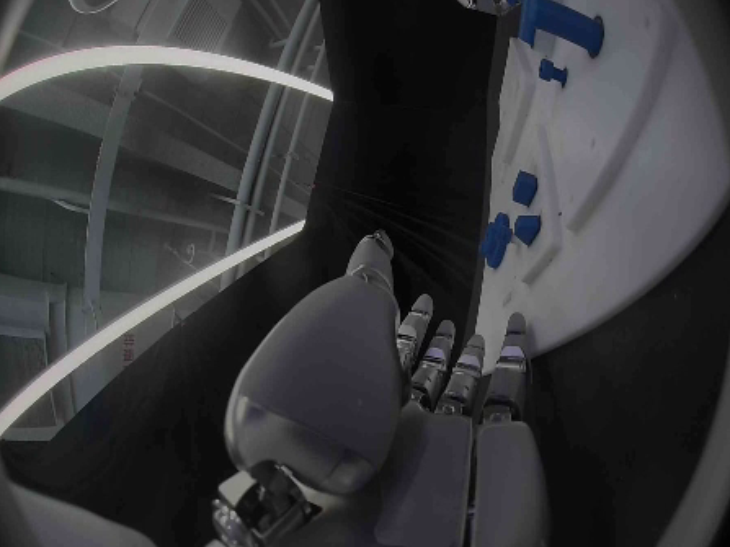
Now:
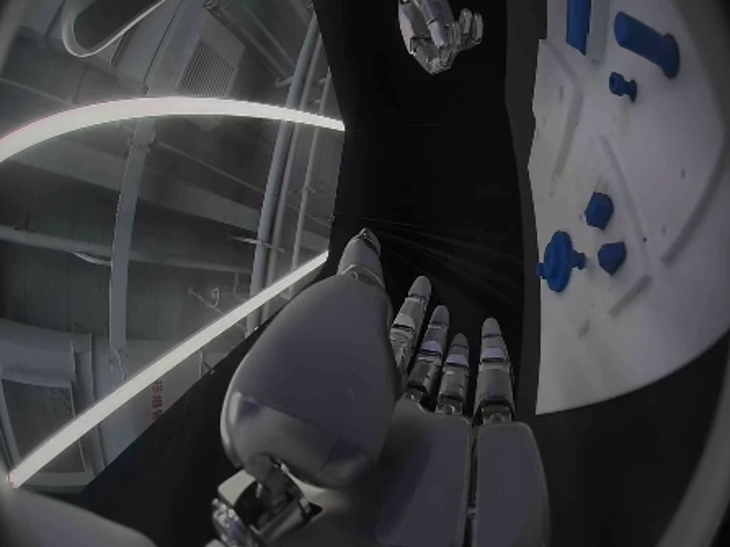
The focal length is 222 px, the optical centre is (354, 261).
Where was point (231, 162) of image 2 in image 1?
[216, 118]
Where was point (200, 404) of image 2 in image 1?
[169, 353]
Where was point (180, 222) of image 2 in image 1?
[160, 175]
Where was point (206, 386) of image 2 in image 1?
[176, 336]
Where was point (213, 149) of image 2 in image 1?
[199, 103]
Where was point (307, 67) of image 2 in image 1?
[303, 32]
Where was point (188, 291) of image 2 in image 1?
[164, 245]
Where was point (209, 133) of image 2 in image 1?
[197, 86]
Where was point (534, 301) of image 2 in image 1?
[479, 278]
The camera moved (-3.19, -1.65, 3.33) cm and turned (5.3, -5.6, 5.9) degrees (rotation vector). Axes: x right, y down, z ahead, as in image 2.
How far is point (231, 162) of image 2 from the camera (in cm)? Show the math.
Match in image 1: (216, 118)
Lens distortion: too large to triangulate
Estimated depth ≈ 220.6 cm
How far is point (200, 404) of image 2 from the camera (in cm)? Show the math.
Match in image 1: (169, 353)
Lens distortion: too large to triangulate
Estimated depth ≈ 68.6 cm
